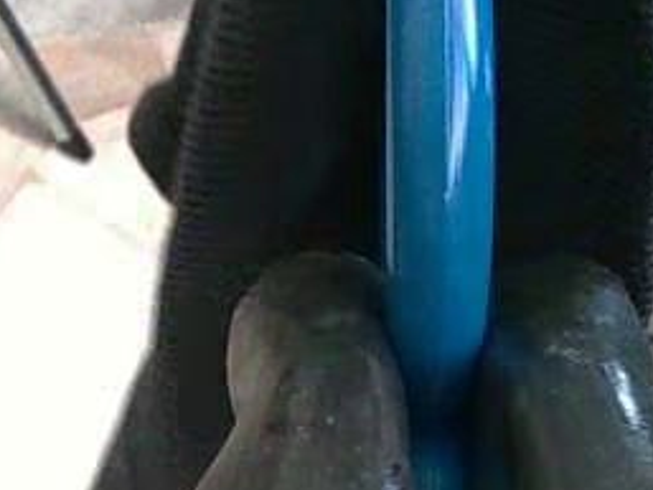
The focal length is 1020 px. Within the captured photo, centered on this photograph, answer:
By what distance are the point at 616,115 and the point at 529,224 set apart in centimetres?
1.5

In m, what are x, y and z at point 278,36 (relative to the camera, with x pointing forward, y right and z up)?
(0.105, -0.005, 0.021)

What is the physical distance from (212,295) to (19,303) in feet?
2.831

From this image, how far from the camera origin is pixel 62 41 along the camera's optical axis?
3.904 ft

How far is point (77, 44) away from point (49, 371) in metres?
0.456

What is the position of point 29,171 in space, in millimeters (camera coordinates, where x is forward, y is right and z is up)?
(1045, -305, 75)

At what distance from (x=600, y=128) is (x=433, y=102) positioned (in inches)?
1.27

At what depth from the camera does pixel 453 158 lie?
80 millimetres

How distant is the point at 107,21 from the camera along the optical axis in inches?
48.65

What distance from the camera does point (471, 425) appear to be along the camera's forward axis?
8.1 cm

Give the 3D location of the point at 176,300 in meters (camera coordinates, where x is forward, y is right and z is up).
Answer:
(0.122, -0.018, -0.007)

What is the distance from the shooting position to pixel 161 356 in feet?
0.412

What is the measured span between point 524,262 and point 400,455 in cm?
2.9

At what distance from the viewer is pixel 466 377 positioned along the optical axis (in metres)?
0.082

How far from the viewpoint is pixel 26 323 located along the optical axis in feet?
3.039

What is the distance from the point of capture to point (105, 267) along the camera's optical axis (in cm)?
99.1

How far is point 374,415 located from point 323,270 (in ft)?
0.071

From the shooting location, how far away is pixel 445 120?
80mm
